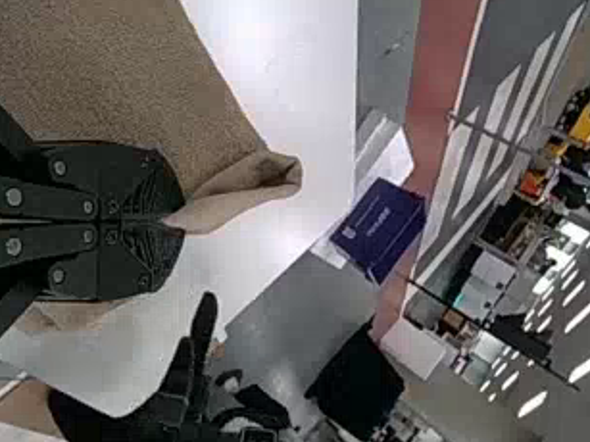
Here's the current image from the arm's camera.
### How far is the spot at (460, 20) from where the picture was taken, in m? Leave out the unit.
2.779

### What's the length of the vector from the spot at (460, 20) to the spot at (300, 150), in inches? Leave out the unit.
106.6

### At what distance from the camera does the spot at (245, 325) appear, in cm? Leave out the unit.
289.0

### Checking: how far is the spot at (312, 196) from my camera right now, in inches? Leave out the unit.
30.6

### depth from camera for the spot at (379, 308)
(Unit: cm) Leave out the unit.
544.4

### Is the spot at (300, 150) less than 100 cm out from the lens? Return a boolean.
true

